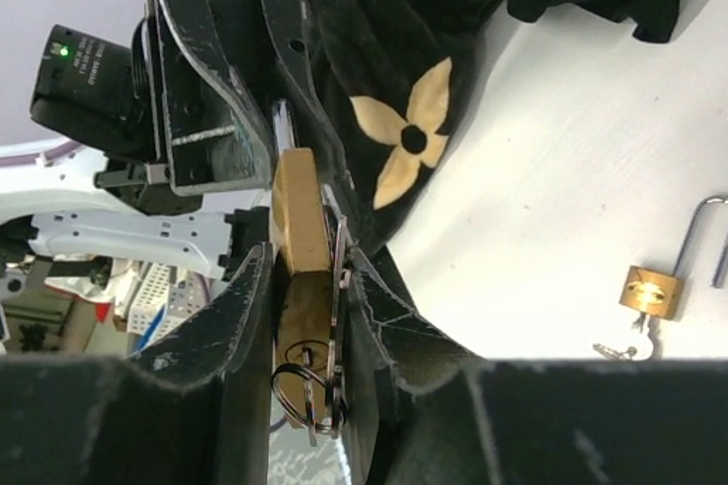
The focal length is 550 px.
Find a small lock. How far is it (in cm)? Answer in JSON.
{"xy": [650, 291], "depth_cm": 33.1}
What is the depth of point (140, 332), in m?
1.208
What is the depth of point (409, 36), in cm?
50.9
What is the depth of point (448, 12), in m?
0.516
